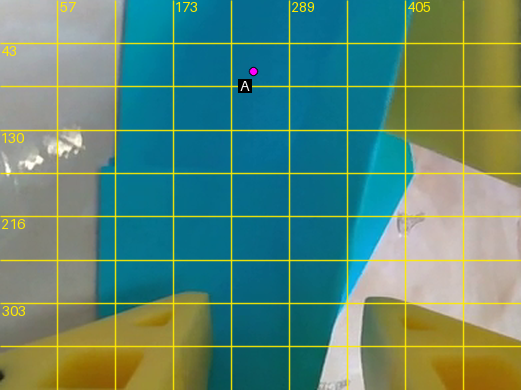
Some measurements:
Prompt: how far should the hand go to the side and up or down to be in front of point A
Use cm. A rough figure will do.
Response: 1 cm left; 3 cm up

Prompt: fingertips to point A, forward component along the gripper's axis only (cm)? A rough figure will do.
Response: 5 cm

